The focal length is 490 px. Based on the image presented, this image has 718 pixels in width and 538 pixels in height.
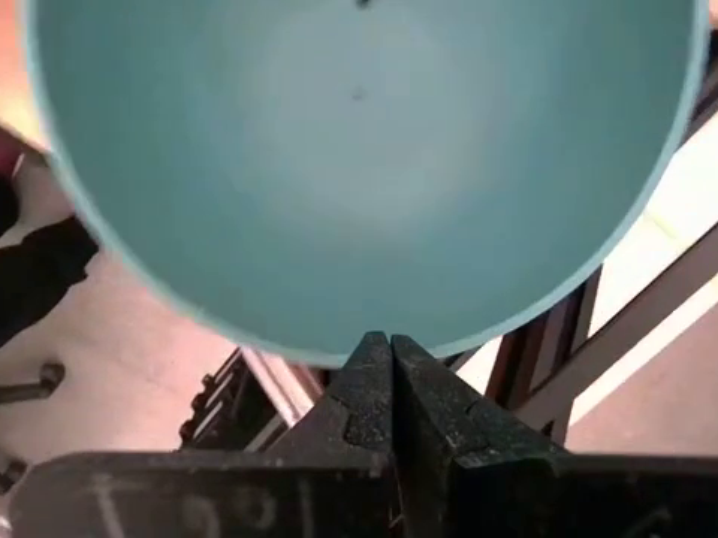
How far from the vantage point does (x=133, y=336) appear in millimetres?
1188

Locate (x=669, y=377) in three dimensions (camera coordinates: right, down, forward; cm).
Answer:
(84.3, 29.5, 132.0)

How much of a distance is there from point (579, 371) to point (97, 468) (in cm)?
13.3

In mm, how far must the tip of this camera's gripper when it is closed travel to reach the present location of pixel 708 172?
305

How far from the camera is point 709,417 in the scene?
1.371m

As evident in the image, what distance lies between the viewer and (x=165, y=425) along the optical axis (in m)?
1.297

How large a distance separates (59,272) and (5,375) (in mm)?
523

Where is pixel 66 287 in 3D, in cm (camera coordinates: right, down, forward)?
(-59.2, 3.8, 94.3)

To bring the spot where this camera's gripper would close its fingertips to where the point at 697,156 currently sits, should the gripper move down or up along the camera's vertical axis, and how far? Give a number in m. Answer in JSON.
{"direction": "up", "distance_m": 0.090}

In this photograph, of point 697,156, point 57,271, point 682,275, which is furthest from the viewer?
point 57,271

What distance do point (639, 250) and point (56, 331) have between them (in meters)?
1.276

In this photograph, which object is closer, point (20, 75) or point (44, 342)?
point (20, 75)

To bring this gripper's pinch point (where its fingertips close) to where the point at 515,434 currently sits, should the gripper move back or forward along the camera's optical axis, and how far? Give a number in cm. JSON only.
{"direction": "back", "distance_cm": 4.7}

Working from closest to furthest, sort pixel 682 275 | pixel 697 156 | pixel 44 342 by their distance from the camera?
pixel 682 275 < pixel 697 156 < pixel 44 342

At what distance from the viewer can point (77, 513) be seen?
33mm

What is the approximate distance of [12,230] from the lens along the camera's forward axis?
106.2cm

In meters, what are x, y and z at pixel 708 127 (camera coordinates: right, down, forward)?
(0.213, -0.086, 0.298)

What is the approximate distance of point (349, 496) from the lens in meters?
0.034

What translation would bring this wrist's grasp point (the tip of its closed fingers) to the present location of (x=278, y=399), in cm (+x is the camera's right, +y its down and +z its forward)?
(-4.8, 4.7, 13.3)

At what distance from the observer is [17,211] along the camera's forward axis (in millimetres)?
1027

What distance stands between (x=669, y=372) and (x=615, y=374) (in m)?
1.194

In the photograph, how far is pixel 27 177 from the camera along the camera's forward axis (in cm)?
102.9

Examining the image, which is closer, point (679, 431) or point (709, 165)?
point (709, 165)

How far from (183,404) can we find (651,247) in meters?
1.221

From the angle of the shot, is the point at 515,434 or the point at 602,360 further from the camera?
the point at 602,360

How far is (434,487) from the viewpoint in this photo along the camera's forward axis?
68 mm

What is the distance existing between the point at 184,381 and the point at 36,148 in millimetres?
1123
